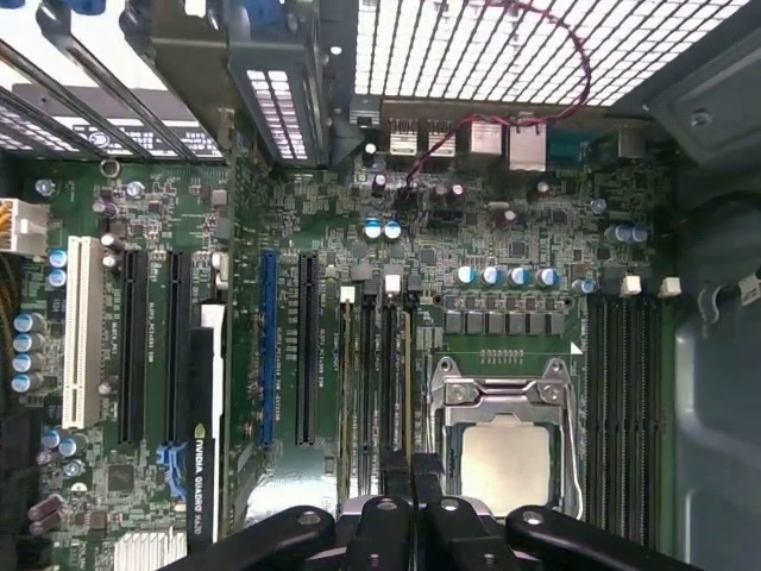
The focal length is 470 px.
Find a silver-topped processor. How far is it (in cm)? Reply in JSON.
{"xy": [505, 468], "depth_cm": 22.5}
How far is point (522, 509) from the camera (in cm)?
10.9
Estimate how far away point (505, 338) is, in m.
0.234
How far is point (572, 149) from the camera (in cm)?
23.3
